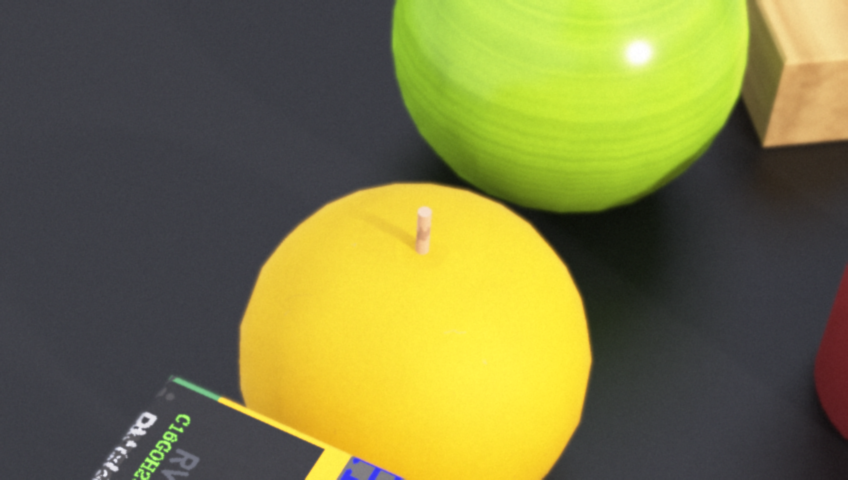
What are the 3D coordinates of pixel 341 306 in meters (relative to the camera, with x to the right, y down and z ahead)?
(-0.015, 0.012, 0.333)

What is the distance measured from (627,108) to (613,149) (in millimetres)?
10

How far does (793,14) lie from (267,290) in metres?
0.162

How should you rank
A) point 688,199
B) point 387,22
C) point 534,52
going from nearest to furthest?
point 534,52 < point 688,199 < point 387,22

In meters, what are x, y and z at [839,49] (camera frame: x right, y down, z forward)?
(0.097, -0.045, 0.432)

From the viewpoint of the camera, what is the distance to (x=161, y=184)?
0.432 metres

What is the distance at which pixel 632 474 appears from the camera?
0.383 metres

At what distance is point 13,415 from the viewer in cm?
38.6

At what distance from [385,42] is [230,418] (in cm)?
18.7

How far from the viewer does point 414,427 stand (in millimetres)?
329

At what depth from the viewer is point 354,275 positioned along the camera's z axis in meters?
0.335

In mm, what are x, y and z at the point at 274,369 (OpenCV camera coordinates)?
(-27, 24, 339)

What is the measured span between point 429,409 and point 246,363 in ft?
0.135

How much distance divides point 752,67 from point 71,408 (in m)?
0.184

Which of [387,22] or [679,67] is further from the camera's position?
[387,22]

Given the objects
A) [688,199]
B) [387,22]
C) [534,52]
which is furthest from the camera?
[387,22]

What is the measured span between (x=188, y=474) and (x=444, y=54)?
0.430ft

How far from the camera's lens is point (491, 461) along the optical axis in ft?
1.100

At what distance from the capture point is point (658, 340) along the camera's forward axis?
1.336 feet

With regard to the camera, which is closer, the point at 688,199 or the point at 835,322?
the point at 835,322

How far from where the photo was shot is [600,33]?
379mm

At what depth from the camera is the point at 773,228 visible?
0.432 m

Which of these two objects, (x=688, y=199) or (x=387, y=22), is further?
(x=387, y=22)
